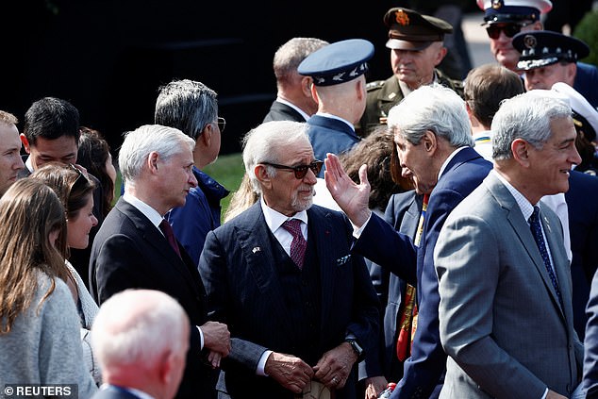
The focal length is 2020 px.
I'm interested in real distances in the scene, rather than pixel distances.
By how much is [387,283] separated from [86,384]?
319 centimetres

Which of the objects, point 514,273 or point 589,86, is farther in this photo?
point 589,86

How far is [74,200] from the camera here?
911 cm

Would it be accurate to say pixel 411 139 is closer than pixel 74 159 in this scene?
Yes

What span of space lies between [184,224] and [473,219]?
301cm

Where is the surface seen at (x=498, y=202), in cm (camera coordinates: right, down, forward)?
(78, 1, 787)

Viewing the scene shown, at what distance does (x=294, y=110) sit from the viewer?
13898mm

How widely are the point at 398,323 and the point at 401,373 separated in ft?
1.57

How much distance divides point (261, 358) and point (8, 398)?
169cm

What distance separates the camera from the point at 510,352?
7730 millimetres

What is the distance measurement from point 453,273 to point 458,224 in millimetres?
195

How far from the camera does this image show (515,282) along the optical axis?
7676mm

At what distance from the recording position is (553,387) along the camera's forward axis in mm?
7789

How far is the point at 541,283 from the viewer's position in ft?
25.4

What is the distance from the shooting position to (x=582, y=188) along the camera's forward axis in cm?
1063

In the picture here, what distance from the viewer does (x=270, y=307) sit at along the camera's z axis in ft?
29.9

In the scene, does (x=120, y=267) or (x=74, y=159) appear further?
(x=74, y=159)

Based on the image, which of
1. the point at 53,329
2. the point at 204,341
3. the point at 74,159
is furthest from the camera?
the point at 74,159

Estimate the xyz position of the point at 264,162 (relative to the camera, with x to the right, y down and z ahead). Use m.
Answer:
(-0.16, -0.17, 9.48)

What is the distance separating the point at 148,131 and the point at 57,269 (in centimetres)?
181

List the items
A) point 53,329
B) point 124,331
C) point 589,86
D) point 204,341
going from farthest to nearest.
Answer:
point 589,86, point 204,341, point 53,329, point 124,331

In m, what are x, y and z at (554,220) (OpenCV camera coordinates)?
(1.09, 0.09, 8.65)

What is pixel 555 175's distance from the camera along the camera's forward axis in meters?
8.09
